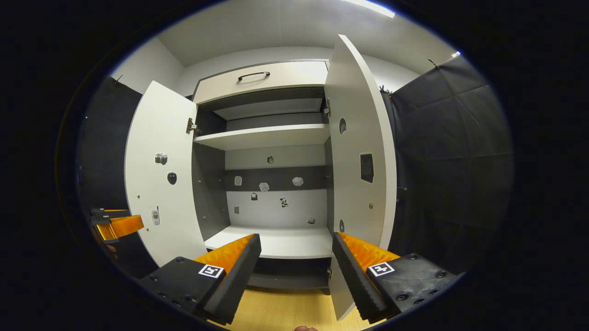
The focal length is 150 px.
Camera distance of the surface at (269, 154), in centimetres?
31.3 centimetres
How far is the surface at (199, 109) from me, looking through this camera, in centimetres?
21.3 centimetres
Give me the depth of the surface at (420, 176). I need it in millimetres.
369 millimetres
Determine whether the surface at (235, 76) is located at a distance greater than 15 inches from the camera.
No
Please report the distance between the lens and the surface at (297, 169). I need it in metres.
0.310 metres
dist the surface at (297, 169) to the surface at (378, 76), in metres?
0.751 metres
